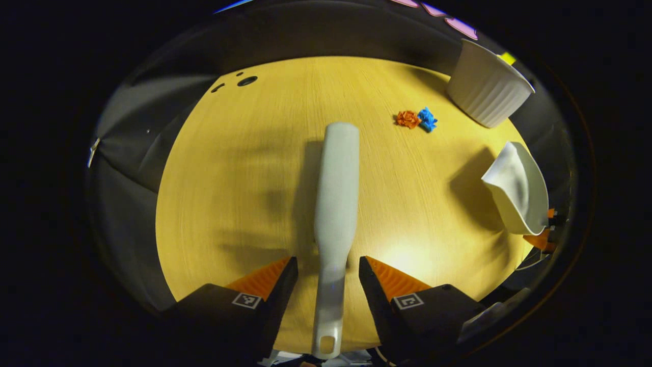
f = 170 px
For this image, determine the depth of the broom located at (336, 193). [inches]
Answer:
4.7 inches.
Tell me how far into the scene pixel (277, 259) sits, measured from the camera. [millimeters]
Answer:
151 millimeters.
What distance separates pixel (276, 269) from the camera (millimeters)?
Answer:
106 millimeters.
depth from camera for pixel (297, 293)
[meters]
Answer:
0.137 meters.
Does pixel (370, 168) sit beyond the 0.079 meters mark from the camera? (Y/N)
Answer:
Y.
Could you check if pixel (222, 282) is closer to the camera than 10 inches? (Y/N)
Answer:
Y.
